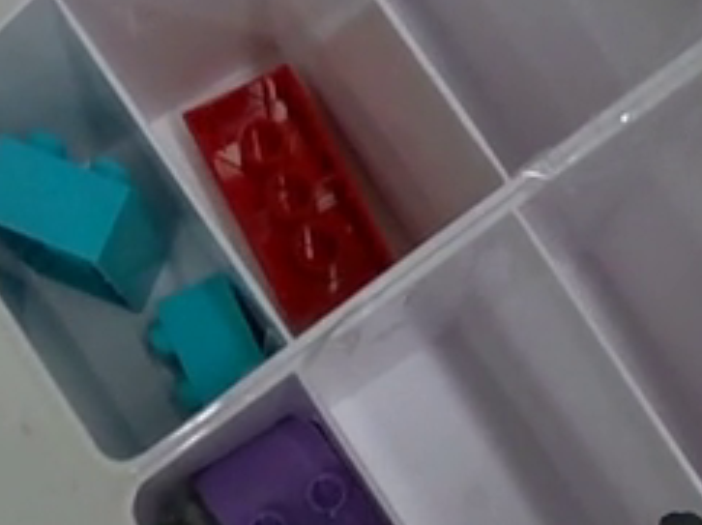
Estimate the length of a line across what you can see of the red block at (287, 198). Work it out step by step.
Actual size ≈ 3.3 cm
Opposite edges: (239, 223), (348, 168)
Size in pixels = √((348 − 239)² + (223 − 168)²) = 122 px
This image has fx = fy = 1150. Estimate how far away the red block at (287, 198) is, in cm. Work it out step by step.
Distance from the camera = focal length × actual size ÷ size in pixels = 1150 × 3.3 ÷ 122 = 31.1 cm
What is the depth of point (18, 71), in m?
0.253
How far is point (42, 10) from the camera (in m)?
0.241
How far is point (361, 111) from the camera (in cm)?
28.1
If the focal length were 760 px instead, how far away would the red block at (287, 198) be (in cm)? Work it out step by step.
Distance from the camera = focal length × actual size ÷ size in pixels = 760 × 3.3 ÷ 122 = 20.6 cm
